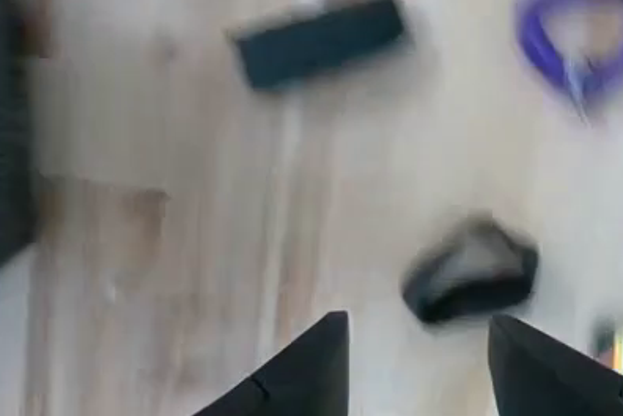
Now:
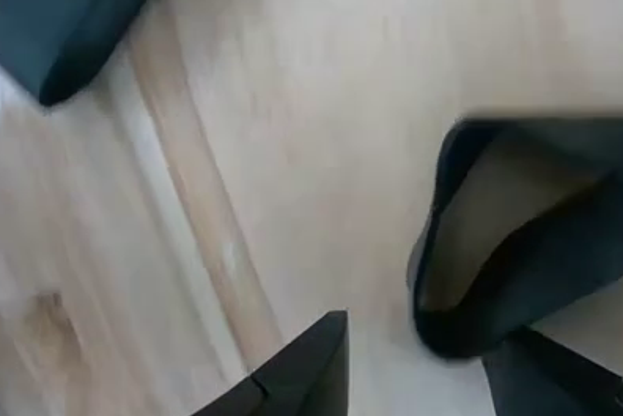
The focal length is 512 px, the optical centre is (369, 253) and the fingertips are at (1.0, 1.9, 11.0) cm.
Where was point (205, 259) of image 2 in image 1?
[288, 222]
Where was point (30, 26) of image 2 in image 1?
[284, 54]
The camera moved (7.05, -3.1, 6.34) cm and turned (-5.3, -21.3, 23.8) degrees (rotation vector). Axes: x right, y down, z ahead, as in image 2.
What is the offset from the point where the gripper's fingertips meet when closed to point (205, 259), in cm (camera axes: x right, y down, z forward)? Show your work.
Same point in image 1: (288, 222)
Lens distortion: small
With the camera's turn undone = (288, 222) rotated by (5.3, 21.3, -23.8) degrees = (460, 171)
Shift in x = 460 - 205 = 255 px
Pixels from centre = 460 - 369 = 91 px
Depth = (focal length · move right - pixels from centre · move ahead) / shift = (512 · 7.05 - 91 · 6.34) / 255 = (3609.6 - 576.94) / 255 = 3032.66 / 255 = 11.9 cm
Right of the camera = (x - centre x) · depth / focal length = (205 - 369) · 11.9 / 512 = -3.8 cm
Down from the camera = (y - centre y) · depth / focal length = (259 - 253) · 11.9 / 512 = 0.1 cm
From the fingertips = (right, down, depth) - fingertips = (-3.8, 0.1, 11.9) - (1.0, 1.9, 11.0) = (-4.8, -1.8, 0.9) cm
Is that point where the fingertips would close? maybe
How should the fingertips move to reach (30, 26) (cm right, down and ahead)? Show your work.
Same point in image 1: (284, 54)
Lens distortion: small
With the camera's turn undone = (284, 54) rotated by (5.3, 21.3, -23.8) degrees = (386, 17)
Shift in x = 386 - 30 = 356 px
Pixels from centre = 386 - 369 = 17 px
Depth = (focal length · move right - pixels from centre · move ahead) / shift = (512 · 7.05 - 17 · 6.34) / 356 = (3609.6 - 107.78) / 356 = 3501.82 / 356 = 9.8 cm
Right of the camera = (x - centre x) · depth / focal length = (30 - 369) · 9.8 / 512 = -6.5 cm
Down from the camera = (y - centre y) · depth / focal length = (26 - 253) · 9.8 / 512 = -4.3 cm
From the fingertips = (right, down, depth) - fingertips = (-6.5, -4.3, 9.8) - (1.0, 1.9, 11.0) = (-7.5, -6.2, -1.2) cm
Is that point where the fingertips would close? no
